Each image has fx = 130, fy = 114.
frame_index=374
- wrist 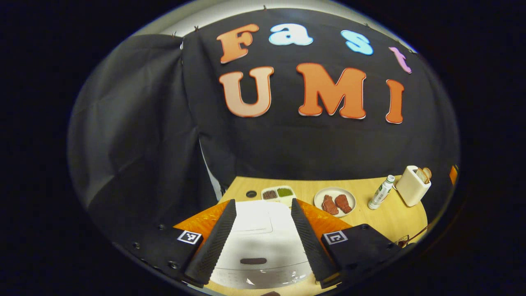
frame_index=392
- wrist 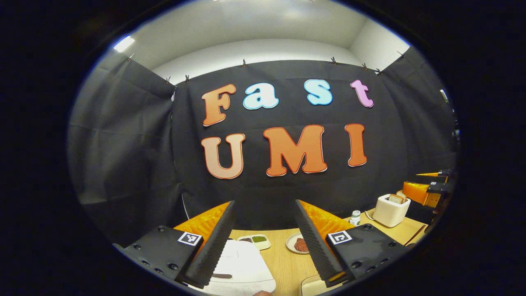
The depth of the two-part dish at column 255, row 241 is fifty-five centimetres.
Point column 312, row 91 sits seventy-six centimetres from the camera.
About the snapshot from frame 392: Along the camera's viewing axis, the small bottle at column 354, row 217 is fifty-two centimetres out.
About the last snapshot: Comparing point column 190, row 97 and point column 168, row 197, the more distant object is point column 190, row 97.
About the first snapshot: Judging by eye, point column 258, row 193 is sixty-six centimetres from the camera.
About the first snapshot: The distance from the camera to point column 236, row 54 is fifty-four centimetres.
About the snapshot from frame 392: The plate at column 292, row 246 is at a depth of forty-six centimetres.
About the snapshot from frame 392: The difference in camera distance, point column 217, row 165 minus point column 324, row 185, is thirteen centimetres.
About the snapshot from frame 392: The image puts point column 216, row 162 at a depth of eighty-three centimetres.
